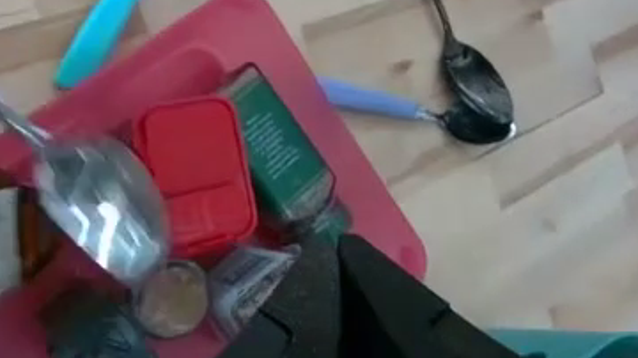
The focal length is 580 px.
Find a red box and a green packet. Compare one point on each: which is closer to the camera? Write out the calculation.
Red box: at (188, 139), depth ~ 24.3 cm
Green packet: at (295, 181), depth ~ 30.6 cm
Compare the depths: 24.3 < 30.6
Closer: red box
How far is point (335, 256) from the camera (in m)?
0.096
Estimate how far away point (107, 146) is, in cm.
22.1
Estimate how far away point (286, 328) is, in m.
0.069
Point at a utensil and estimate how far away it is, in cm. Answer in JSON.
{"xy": [101, 199], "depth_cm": 21.0}
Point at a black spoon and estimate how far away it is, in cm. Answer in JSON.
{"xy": [475, 82], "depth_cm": 40.6}
